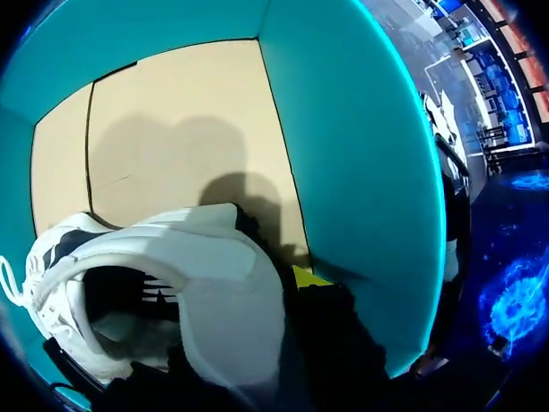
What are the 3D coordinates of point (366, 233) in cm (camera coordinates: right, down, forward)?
(5.1, 1.6, 9.7)

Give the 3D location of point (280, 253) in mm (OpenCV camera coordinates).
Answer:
(5, 45, 177)

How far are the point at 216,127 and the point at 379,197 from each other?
0.477ft

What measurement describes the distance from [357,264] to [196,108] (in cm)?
18.6

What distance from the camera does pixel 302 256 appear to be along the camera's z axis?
18.2 centimetres

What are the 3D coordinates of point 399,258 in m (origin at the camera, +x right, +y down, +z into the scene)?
(0.059, 0.025, 0.074)

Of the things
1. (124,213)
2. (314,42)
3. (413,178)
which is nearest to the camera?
(413,178)

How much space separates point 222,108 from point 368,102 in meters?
0.136

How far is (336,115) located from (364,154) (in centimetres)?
2.9

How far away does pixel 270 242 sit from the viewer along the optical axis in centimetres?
17.4

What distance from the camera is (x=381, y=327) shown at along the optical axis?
0.090 metres

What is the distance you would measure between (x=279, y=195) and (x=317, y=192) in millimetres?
43

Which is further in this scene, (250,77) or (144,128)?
(250,77)

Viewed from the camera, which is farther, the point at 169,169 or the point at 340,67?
the point at 169,169

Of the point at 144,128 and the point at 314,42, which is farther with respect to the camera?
the point at 144,128

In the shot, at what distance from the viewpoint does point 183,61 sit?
143mm

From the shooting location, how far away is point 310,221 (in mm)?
165

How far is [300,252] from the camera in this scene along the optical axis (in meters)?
0.181

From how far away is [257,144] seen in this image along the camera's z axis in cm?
16.8

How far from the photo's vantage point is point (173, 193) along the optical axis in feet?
0.491

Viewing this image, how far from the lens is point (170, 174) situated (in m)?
0.148

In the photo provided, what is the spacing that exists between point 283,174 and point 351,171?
86mm

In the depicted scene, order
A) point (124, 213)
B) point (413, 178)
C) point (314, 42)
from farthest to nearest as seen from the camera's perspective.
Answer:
point (124, 213)
point (314, 42)
point (413, 178)
